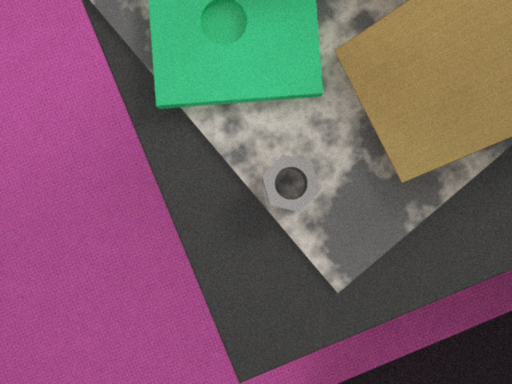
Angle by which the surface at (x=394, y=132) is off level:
33 degrees
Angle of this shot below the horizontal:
89 degrees
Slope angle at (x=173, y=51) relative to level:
0 degrees
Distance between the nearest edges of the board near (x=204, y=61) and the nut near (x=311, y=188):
4.5 centimeters
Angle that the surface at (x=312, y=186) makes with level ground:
1 degree
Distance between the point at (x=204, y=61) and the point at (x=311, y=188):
12.7 centimeters
